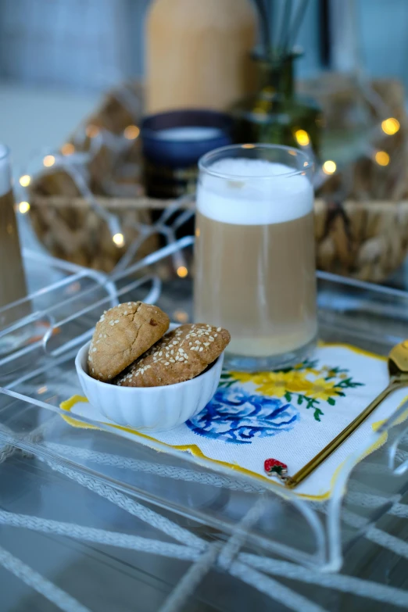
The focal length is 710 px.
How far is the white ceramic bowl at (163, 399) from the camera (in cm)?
43.4
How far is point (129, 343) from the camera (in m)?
0.44
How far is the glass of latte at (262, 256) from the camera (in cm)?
51.0
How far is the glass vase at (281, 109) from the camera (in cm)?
75.4
